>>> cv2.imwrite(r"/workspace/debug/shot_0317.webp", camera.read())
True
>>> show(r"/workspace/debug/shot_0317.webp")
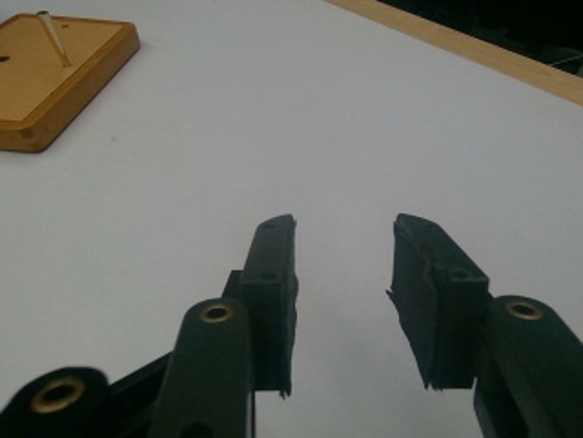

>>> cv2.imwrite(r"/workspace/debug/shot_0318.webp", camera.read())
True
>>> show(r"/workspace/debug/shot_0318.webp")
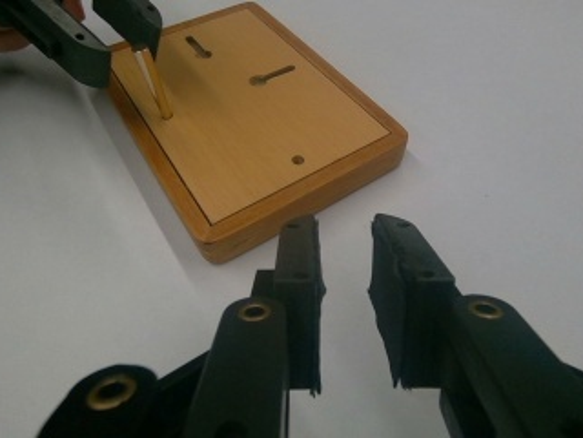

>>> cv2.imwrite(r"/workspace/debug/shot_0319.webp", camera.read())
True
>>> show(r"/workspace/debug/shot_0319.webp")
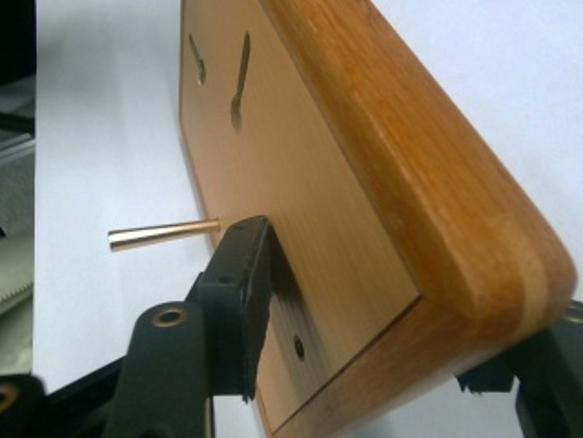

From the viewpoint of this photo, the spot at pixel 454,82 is 20 cm away.
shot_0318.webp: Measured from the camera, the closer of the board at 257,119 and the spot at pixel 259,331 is the spot at pixel 259,331.
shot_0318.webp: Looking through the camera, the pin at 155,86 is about 21 cm away.
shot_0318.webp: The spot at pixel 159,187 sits 21 cm from the camera.
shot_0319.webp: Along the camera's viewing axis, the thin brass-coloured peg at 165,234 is 18 cm out.
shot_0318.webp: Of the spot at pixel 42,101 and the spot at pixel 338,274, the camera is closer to the spot at pixel 338,274.
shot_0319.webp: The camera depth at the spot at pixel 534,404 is 6 cm.
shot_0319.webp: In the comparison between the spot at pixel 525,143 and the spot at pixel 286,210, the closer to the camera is the spot at pixel 286,210.
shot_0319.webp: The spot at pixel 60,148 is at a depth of 24 cm.
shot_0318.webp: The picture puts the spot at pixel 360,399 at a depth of 15 cm.
